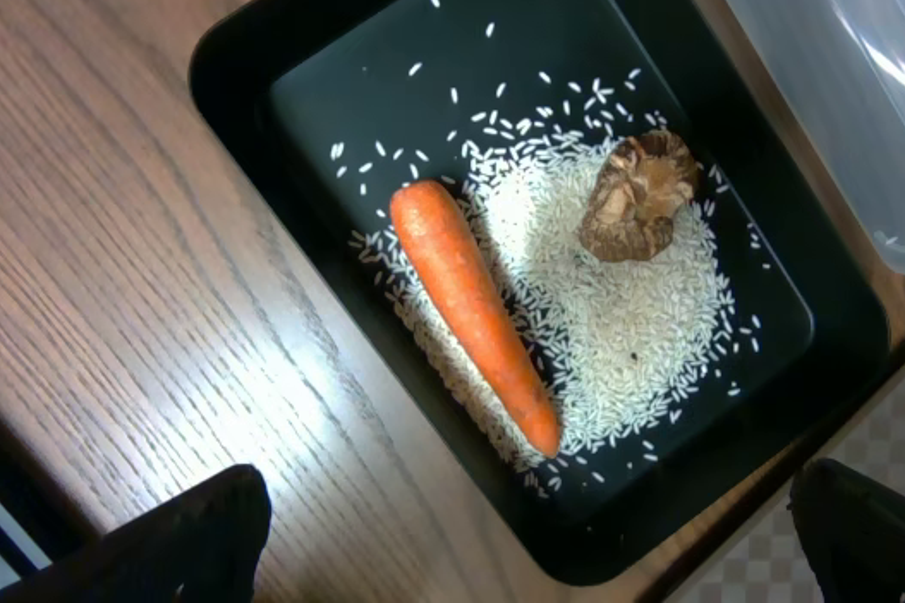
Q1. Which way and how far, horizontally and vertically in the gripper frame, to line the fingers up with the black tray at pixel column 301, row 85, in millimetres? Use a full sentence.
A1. Aligning the claw with the black tray at pixel column 301, row 85 in the end effector's frame takes 103 millimetres left and 47 millimetres up.

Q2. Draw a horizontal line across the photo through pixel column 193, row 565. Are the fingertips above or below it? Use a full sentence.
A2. The fingertips appear above pixel column 193, row 565 in the photo.

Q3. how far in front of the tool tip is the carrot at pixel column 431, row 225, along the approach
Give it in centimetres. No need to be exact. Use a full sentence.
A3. To be level with the carrot at pixel column 431, row 225, the gripper must still advance 14 centimetres.

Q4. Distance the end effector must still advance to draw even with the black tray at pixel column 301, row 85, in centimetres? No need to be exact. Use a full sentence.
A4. The remaining forward travel before the fingers are even with the black tray at pixel column 301, row 85 is 19 centimetres.

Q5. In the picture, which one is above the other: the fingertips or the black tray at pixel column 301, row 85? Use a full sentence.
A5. The black tray at pixel column 301, row 85 appears above the fingertips in the picture.

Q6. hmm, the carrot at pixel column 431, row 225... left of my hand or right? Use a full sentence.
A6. To grasp the carrot at pixel column 431, row 225, the jaws have to slide left.

